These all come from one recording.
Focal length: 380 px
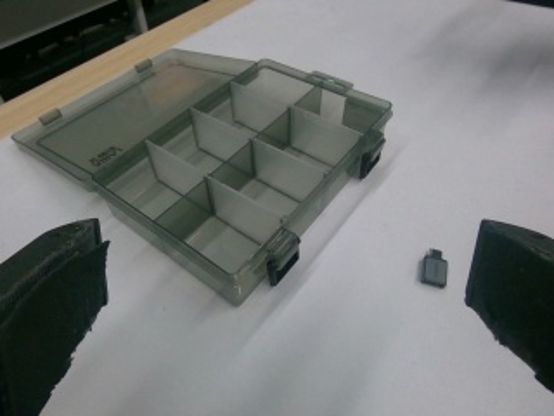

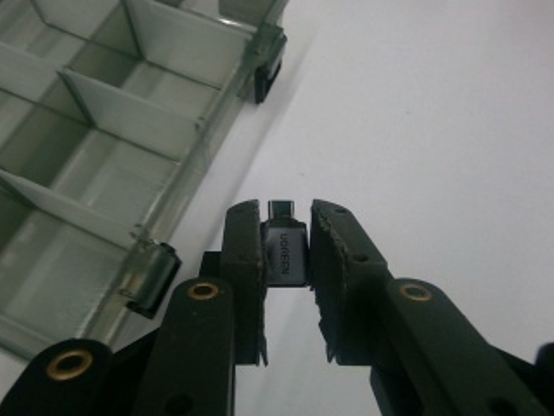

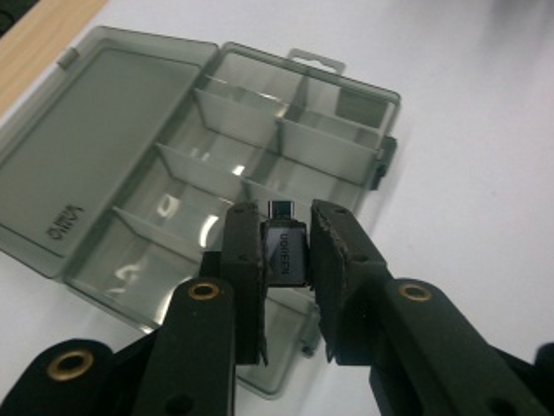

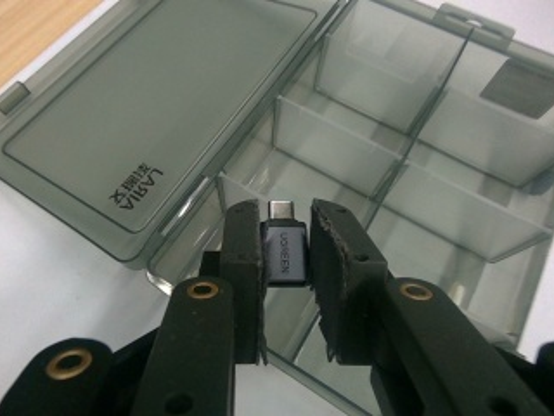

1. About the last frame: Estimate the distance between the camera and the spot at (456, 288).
186 mm
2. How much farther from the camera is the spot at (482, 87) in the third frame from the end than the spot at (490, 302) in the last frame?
40 mm
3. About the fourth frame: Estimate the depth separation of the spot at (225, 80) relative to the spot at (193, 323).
163 mm
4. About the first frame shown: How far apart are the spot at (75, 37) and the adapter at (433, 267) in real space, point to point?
2326 mm
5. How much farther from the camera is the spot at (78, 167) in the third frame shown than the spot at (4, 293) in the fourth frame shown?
97 mm
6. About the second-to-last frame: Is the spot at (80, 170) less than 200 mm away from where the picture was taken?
No
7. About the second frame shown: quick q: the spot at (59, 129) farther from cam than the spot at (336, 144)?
No
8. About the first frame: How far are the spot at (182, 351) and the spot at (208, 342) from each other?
16 mm
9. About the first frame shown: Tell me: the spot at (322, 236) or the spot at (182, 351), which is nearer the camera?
The spot at (182, 351)
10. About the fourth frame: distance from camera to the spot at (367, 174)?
186 mm
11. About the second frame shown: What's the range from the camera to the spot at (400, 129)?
208 mm
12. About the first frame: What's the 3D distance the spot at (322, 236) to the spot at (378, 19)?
372 mm
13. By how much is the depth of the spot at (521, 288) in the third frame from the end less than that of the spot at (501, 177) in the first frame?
130 mm
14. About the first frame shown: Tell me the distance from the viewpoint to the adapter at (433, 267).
247 mm
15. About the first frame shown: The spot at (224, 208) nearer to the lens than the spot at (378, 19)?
Yes
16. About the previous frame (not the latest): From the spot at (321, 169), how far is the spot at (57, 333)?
203 mm
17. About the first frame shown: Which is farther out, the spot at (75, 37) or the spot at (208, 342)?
The spot at (75, 37)
